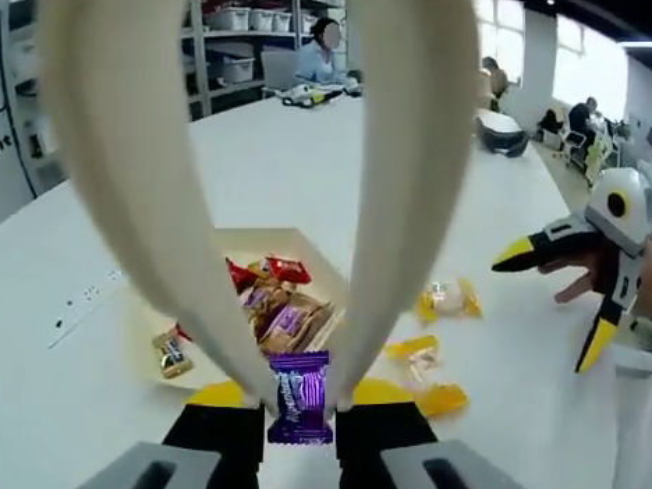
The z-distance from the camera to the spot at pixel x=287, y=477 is 14.8 cm.
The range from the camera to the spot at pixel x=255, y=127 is 80.9 cm.
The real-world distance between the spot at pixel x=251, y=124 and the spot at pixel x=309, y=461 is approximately 88.7 cm.
